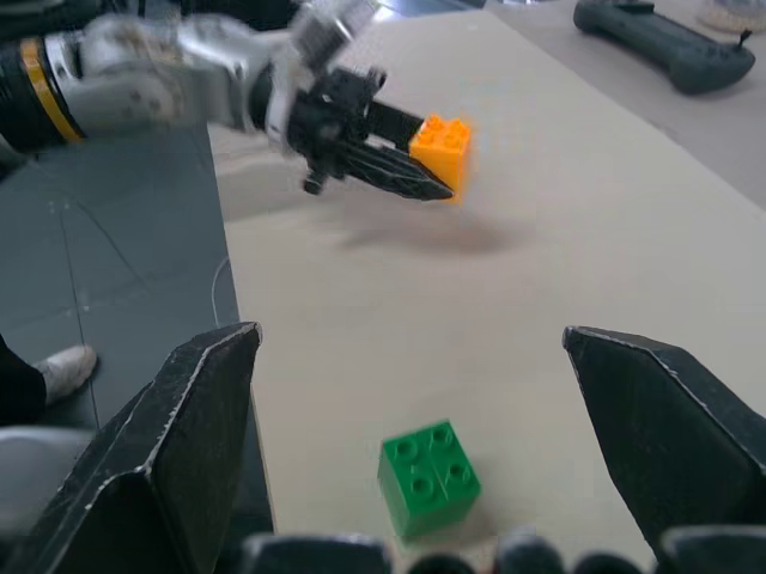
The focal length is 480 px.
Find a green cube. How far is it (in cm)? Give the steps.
Position in the image: (429, 483)
Opposite edges: (411, 432), (444, 525)
Size in the image = sqrt((444 - 411)**2 + (525 - 432)**2) = 99 px
Actual size ~ 3.9 cm
Depth = focal length * actual size / size in the image = 480 * 3.9 / 99 = 18.9 cm
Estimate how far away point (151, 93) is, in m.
0.296
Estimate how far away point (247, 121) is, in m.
0.320
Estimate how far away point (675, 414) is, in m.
0.069
